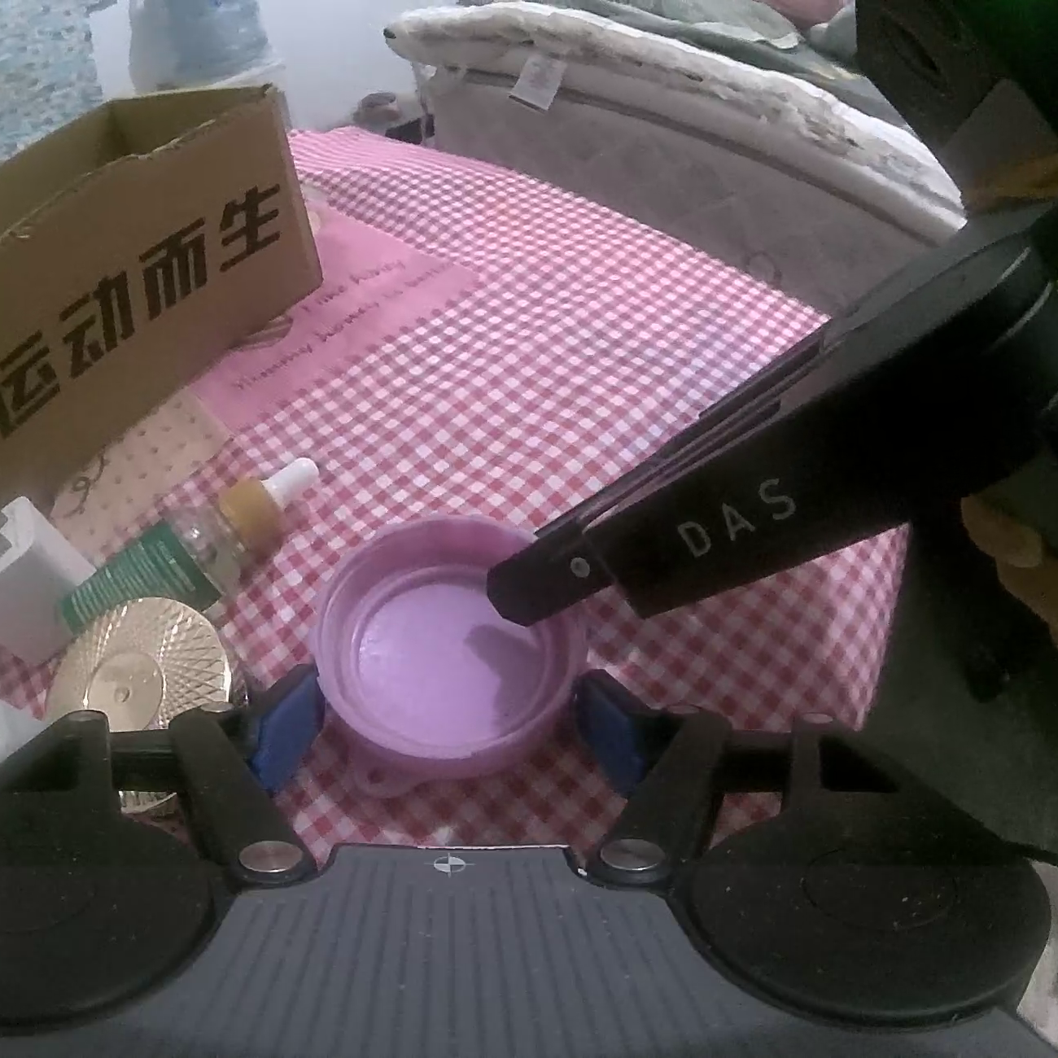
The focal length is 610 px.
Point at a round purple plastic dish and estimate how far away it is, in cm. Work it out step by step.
Pixel: (439, 688)
Endpoints: (417, 520), (483, 775)
Size in pixels = sqrt((483 - 417)^2 + (775 - 520)^2) = 263 px
True size: about 6.5 cm
Depth = focal length * true size / size in pixels = 610 * 6.5 / 263 = 15.1 cm
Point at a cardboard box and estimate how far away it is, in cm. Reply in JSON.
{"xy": [85, 277], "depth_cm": 17.9}
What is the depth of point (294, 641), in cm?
17.1
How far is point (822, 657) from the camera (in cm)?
14.9
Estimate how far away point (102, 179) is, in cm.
16.0
